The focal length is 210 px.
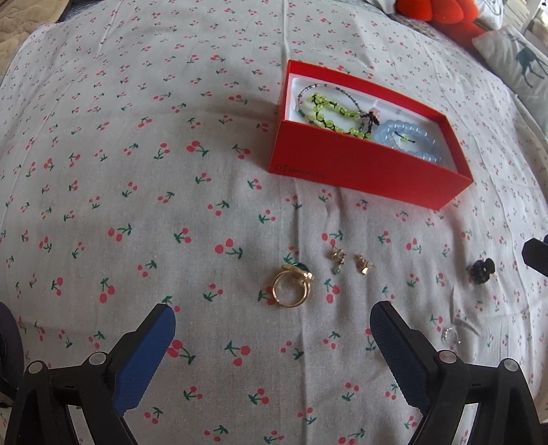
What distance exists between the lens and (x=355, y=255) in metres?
0.18

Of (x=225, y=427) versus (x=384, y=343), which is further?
(x=225, y=427)

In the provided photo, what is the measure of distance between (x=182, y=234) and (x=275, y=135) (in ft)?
0.39

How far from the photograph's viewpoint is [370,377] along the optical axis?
0.468ft

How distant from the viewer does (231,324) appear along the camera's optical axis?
0.487ft

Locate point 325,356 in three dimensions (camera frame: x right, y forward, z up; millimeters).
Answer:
(33, 147, -82)

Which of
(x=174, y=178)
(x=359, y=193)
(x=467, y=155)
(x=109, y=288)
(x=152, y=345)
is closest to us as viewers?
(x=152, y=345)

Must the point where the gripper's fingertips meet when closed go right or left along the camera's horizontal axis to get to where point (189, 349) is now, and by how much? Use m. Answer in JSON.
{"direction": "left", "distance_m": 0.052}

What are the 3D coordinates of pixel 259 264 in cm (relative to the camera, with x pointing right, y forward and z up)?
(-1.0, 16.8, -2.3)

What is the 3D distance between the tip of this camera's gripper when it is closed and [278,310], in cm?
3.2

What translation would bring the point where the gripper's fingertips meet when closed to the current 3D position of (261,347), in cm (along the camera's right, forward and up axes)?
(-0.8, 1.5, -3.9)

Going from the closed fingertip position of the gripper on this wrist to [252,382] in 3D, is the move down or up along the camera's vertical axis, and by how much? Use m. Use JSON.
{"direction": "down", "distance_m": 0.059}

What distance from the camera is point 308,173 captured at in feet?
0.64

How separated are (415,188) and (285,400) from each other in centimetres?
19.5

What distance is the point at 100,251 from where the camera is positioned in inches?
5.87

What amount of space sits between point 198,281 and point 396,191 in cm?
17.7

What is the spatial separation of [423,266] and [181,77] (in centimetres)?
30.9

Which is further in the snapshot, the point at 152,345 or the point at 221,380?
the point at 221,380

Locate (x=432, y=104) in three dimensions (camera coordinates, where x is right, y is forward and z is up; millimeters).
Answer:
(239, 290, 189)

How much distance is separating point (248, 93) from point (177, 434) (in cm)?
29.4

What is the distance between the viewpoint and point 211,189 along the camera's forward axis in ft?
0.59

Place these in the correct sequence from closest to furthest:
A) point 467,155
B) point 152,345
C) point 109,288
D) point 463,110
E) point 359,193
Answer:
point 152,345 → point 109,288 → point 359,193 → point 467,155 → point 463,110

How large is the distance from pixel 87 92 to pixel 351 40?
39.0 cm

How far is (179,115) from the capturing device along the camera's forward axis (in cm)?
20.4

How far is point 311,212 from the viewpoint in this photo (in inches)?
7.47

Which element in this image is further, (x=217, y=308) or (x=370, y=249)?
(x=370, y=249)

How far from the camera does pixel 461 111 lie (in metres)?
0.32
